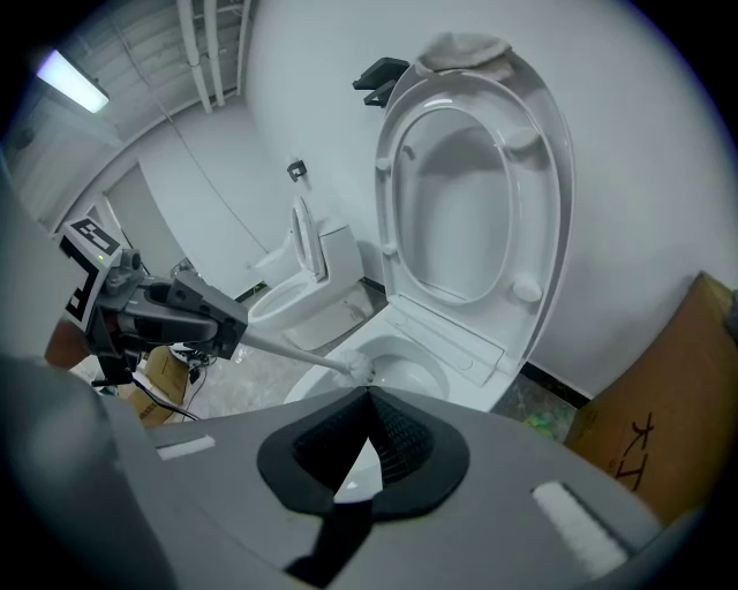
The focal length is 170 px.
- the bowl at (409, 367) distance from lens: 0.51 meters
- distance the surface at (303, 190) to the bowl at (409, 367): 1.70 meters
- the surface at (457, 202) z distance from camera: 0.29 meters
- the surface at (233, 160) camera distance: 1.52 meters
- the brush at (359, 369) distance to camera: 0.35 meters
- measured distance the brush at (359, 369) to the surface at (278, 294): 0.92 meters
- the surface at (278, 294) z-depth: 1.06 meters
